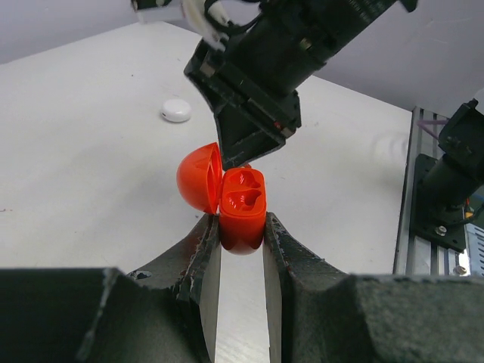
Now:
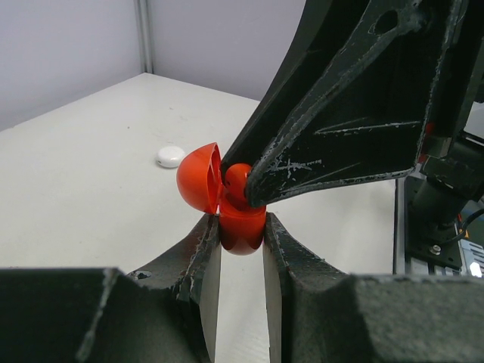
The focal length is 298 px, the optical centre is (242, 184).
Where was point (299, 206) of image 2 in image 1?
[307, 174]
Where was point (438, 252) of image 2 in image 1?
[443, 234]
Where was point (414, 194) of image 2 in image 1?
[425, 173]
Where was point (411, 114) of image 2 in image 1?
moved
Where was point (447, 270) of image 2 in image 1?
[449, 251]
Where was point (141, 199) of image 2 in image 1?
[143, 152]
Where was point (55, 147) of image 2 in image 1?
[53, 89]
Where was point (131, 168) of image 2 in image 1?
[134, 119]
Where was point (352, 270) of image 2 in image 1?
[355, 243]
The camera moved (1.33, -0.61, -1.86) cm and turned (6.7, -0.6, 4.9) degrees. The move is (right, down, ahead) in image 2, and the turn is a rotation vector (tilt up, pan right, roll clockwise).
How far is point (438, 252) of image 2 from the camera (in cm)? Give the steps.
Match in image 1: (443, 234)
Lens distortion: small
With the camera's turn undone = (443, 234) rotated by (-6.7, 0.6, -4.9) degrees = (458, 253)
Disparity in x = 458 − 438 = 20 px
Pixels from centre = 458 − 242 = 216 px
Depth = (focal length × move right − pixels from centre × move ahead) ÷ disparity = (298 × 1.33 − 216 × (-1.86)) ÷ 20 = (396.34 − (-401.76)) ÷ 20 = 798.1 ÷ 20 = 39.9 cm
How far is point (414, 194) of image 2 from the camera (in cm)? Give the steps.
Match in image 1: (425, 173)
Lens distortion: small
With the camera's turn undone = (425, 173) rotated by (-6.7, 0.6, -4.9) degrees = (429, 192)
Disparity in x = 429 − 414 = 15 px
Pixels from centre = 429 − 242 = 187 px
Depth = (focal length × move right − pixels from centre × move ahead) ÷ disparity = (298 × 1.33 − 187 × (-1.86)) ÷ 15 = (396.34 − (-347.82)) ÷ 15 = 744.16 ÷ 15 = 49.6 cm
